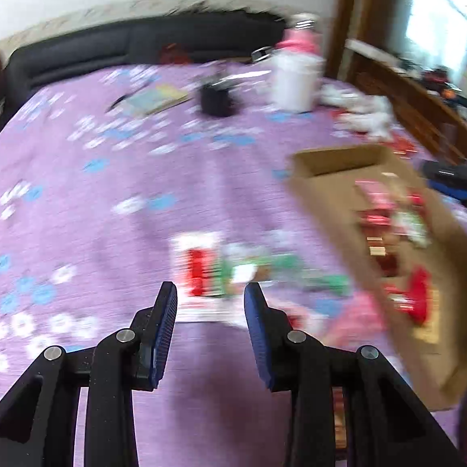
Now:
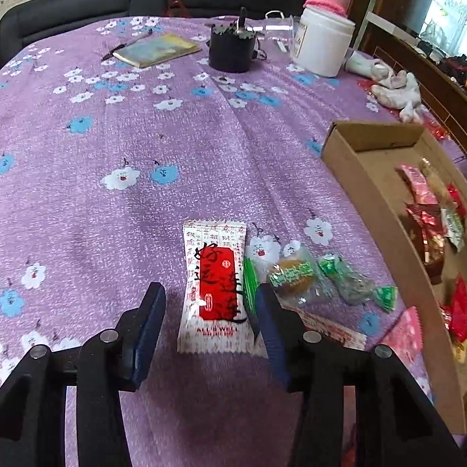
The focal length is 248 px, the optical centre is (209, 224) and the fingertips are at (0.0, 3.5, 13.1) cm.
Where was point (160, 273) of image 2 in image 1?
[160, 270]
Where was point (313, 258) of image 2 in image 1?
[275, 258]
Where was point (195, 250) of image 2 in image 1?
[184, 252]
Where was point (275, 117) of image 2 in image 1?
[247, 154]
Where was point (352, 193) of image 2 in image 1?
[311, 208]
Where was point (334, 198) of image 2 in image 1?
[294, 213]
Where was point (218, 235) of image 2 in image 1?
[202, 244]
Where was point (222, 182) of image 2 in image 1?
[204, 206]
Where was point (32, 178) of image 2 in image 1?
[58, 205]
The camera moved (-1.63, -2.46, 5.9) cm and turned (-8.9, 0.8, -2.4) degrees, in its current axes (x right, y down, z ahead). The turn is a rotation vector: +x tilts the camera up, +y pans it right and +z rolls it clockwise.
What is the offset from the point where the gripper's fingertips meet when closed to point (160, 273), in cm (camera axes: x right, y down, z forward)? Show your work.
In image 1: (160, 270)
Lens distortion: small
With the camera's turn undone = (160, 270) rotated by (8.9, -0.8, 2.4) degrees = (156, 229)
Parallax in y = 229 - 273 = -44 px
Pixels from centre = 229 - 224 = 5 px
Depth = (focal length * move down - pixels from centre * move ahead) / parallax = (248 * (-2.46) - 5 * 5.9) / (-44) = (-610.08 - 29.5) / (-44) = -639.58 / (-44) = 14.5 cm
Right of the camera ≈ -3.0 cm
Down from the camera ≈ 3.0 cm
Offset = (right, down, depth) - fingertips = (-3.0, 3.0, 14.5) - (0.0, 3.5, 13.1) = (-3.0, -0.5, 1.4) cm
Between the fingers? no
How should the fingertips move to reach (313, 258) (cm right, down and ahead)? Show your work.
In image 1: (275, 258)
Lens distortion: too large to triangulate
Estimated depth ≈ 15.3 cm
Right of the camera ≈ 6.9 cm
Down from the camera ≈ 2.3 cm
Offset = (right, down, depth) - fingertips = (6.9, 2.3, 15.3) - (0.0, 3.5, 13.1) = (6.9, -1.2, 2.2) cm
Between the fingers? no
